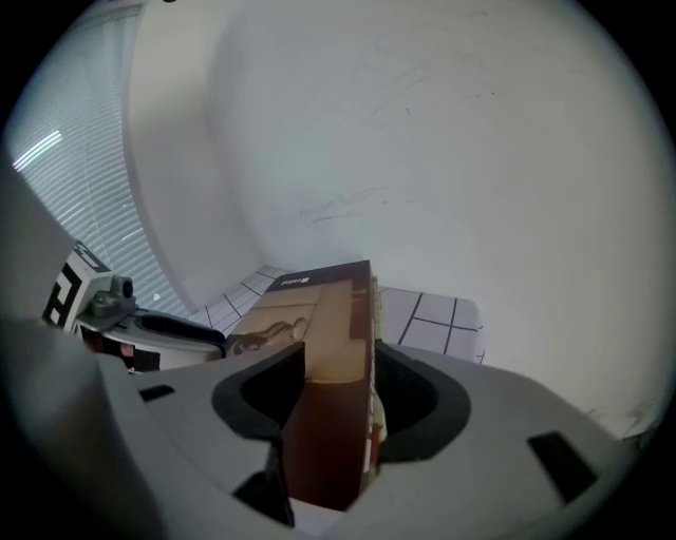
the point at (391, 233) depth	209 mm
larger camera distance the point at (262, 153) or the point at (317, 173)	the point at (262, 153)
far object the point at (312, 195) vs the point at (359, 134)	the point at (312, 195)
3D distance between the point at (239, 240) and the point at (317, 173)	400 mm
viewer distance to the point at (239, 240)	484 mm
